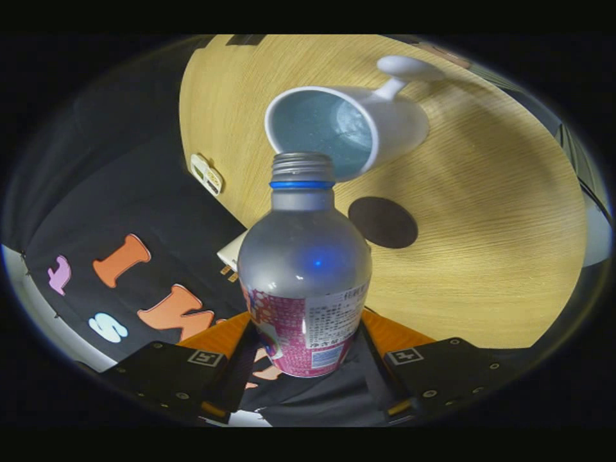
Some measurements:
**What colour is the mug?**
The mug is white.

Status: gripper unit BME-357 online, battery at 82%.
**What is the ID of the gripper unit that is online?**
The gripper unit's ID is BME-357.

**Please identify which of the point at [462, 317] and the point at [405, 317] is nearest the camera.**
The point at [462, 317]

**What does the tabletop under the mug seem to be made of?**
Wood or wood-look laminate

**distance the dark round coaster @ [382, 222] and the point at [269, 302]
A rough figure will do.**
0.27 m

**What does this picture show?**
A gripper holds an open bottle near a mug and a dark round disc on a table, with some cut-out letters on a dark cloth to the left.

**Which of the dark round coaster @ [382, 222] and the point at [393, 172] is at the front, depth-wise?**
The point at [393, 172]

